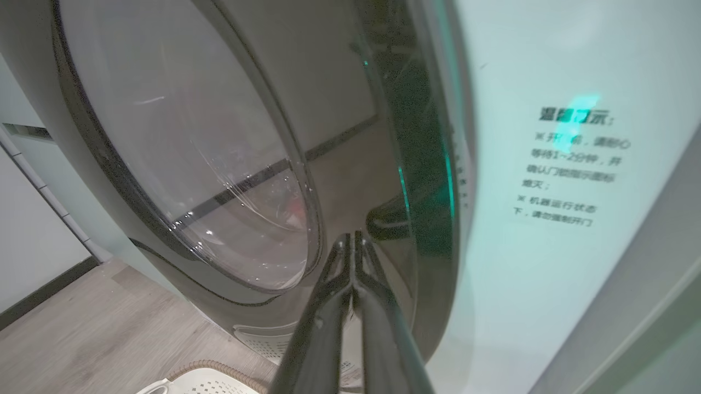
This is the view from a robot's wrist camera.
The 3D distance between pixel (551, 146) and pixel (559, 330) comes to 4 inches.
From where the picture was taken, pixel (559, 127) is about 4 inches away.
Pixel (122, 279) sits 34 inches from the camera.
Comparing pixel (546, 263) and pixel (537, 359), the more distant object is pixel (537, 359).
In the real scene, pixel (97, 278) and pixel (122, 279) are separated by 5 inches, point to point.
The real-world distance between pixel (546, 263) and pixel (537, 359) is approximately 3 inches.
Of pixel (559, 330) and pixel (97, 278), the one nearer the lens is pixel (559, 330).
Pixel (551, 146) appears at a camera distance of 4 inches.
